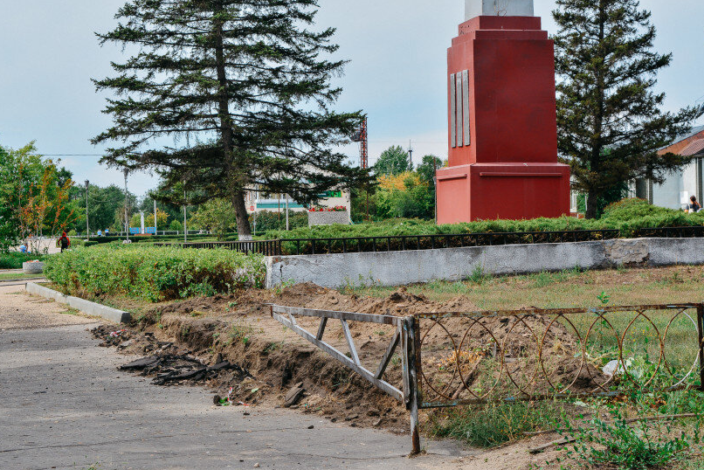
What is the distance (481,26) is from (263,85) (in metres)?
10.7

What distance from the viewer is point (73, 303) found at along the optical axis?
1550cm

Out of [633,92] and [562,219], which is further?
[633,92]

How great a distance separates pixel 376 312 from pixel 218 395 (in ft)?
9.33

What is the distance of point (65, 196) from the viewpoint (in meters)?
44.3

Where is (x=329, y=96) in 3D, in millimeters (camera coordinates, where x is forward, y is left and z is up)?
(27440, 908, 5652)

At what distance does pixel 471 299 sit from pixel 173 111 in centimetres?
1801

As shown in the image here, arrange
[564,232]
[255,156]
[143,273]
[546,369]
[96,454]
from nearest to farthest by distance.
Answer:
[96,454] → [546,369] → [143,273] → [564,232] → [255,156]

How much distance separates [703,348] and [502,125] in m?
14.2

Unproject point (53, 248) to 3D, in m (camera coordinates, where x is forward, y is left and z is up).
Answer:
(59.69, 26.23, -1.19)

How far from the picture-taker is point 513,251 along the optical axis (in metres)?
15.5

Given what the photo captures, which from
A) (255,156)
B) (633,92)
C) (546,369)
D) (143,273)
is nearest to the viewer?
(546,369)

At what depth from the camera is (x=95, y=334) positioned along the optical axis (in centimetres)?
1143

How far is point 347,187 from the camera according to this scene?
2773cm

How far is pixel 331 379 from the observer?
22.8 feet

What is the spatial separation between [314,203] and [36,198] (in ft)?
61.0

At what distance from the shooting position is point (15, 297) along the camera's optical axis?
18.6 metres

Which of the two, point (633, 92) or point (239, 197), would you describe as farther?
point (633, 92)

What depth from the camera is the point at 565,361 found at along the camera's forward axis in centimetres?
606

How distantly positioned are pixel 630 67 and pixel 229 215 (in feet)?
104

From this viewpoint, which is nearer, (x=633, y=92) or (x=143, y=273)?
(x=143, y=273)

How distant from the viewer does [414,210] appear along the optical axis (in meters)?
67.8

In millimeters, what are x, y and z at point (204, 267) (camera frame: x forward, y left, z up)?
(13001, 2827, -629)
